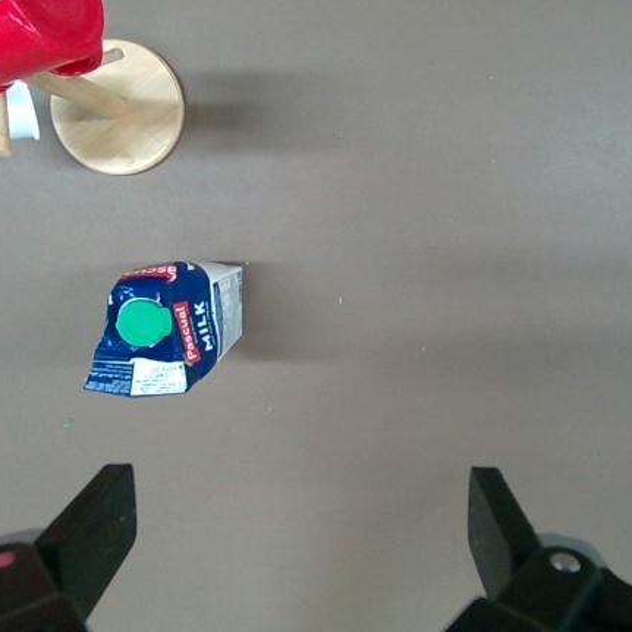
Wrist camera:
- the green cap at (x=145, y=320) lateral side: Left
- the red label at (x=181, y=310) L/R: Left
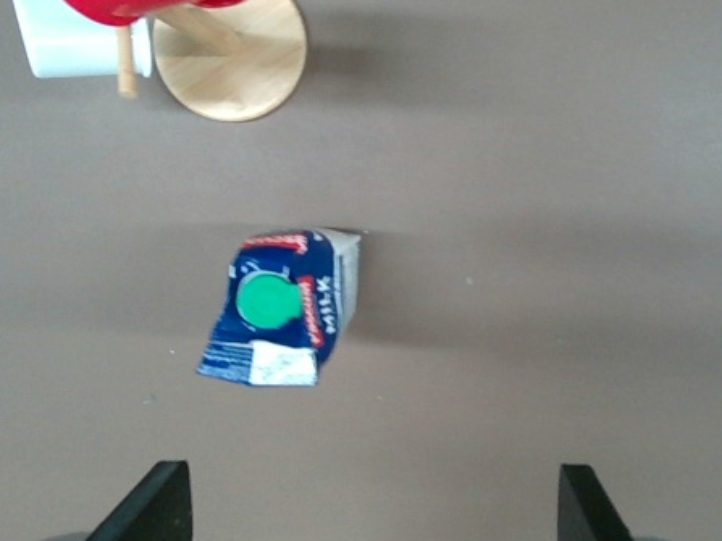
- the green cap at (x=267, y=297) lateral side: Left
